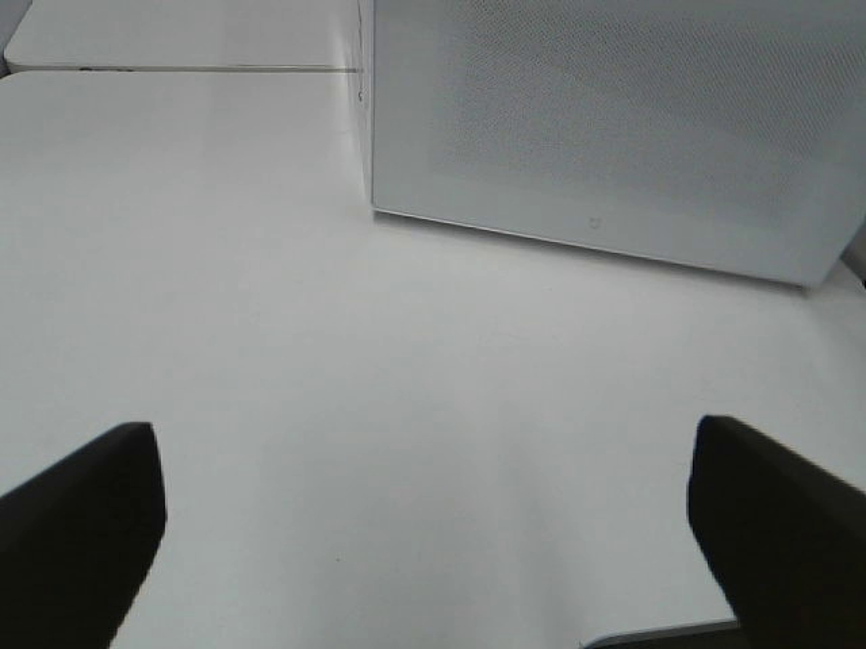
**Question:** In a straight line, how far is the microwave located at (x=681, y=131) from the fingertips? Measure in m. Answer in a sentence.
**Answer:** From the end effector fingertips to the microwave it is 0.381 m.

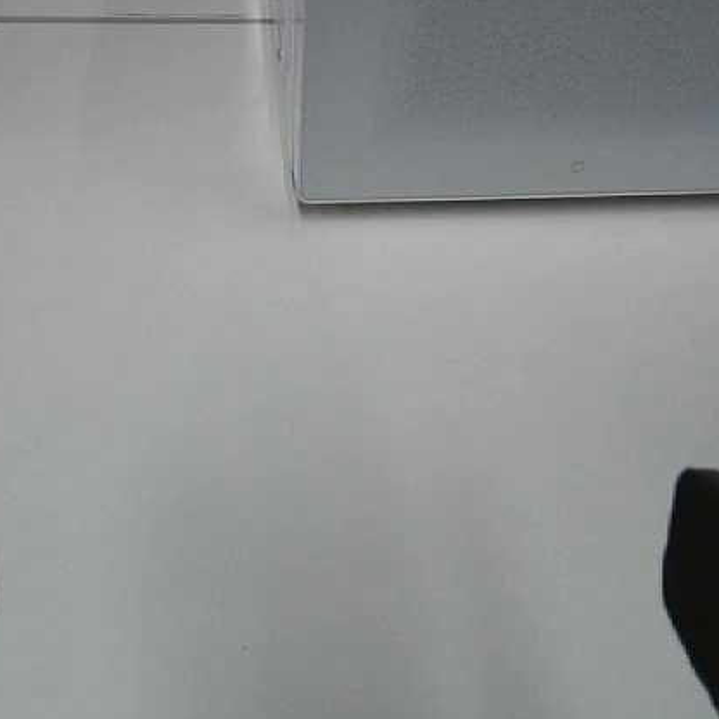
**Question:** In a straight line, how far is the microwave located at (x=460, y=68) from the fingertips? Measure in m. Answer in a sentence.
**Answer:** From the end effector fingertips to the microwave it is 0.382 m.

